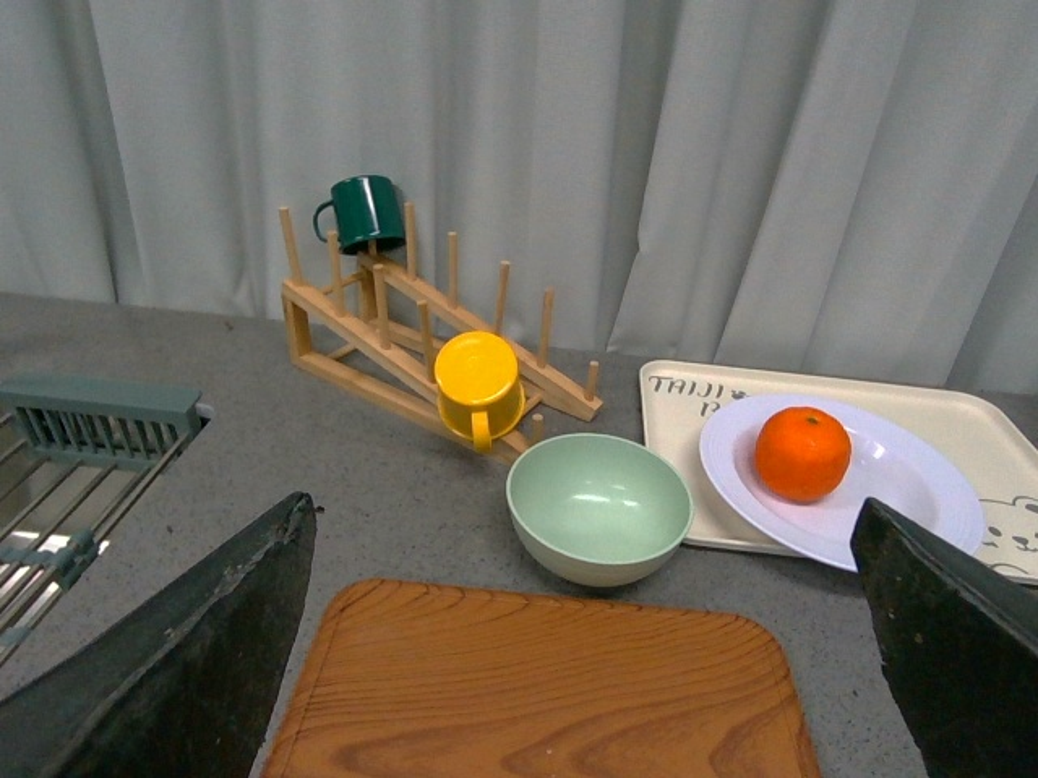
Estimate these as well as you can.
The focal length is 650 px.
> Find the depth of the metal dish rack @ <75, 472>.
633 mm
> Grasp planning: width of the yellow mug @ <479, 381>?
69 mm
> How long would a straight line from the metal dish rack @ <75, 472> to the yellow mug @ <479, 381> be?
432 mm
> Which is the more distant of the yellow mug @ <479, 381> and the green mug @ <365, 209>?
the green mug
